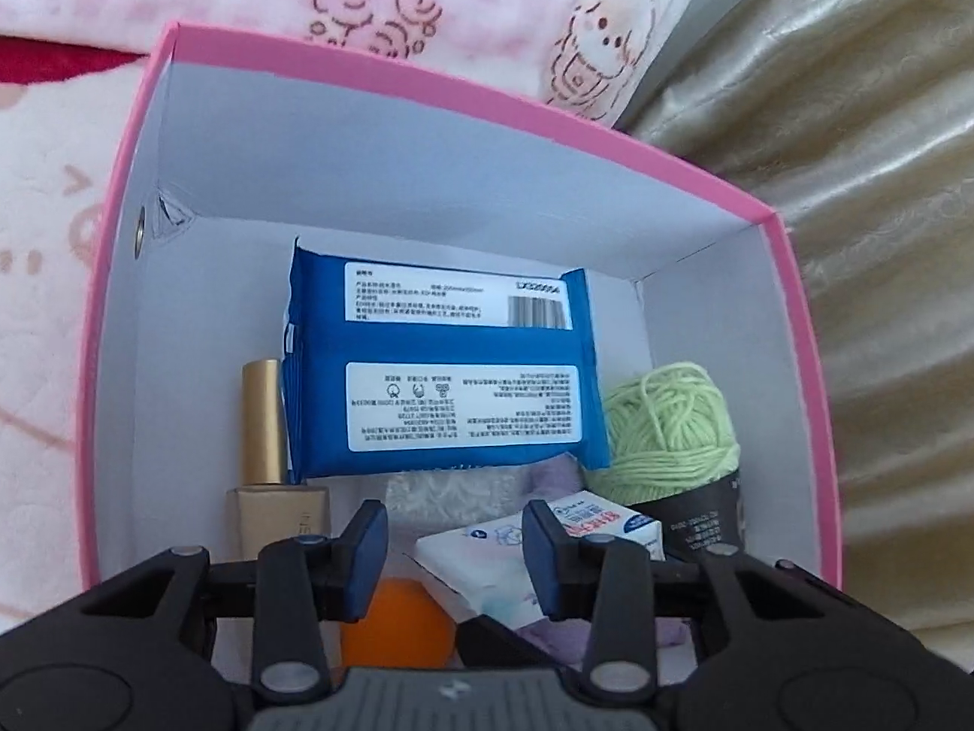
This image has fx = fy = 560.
- I'm curious how wide the blue wipes pack at [406, 365] is. Tell me briefly.
- 0.073 m
- Distance from the blue wipes pack at [406, 365] to the green yarn ball at [669, 423]? Tell me briefly.
- It comes to 0.113 m.
- Please tell me whether the white tissue pack at [476, 572] or the blue wipes pack at [406, 365] is farther from the camera. Tell me briefly.
- My answer is the blue wipes pack.
